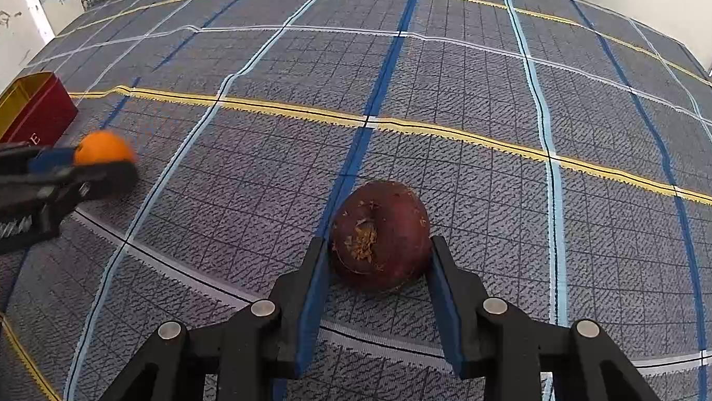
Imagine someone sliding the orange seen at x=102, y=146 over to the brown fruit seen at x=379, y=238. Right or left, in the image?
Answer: Right
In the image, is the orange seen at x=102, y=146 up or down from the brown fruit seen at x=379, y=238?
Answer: Up
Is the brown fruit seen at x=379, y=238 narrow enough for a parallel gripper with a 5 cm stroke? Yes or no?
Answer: Yes
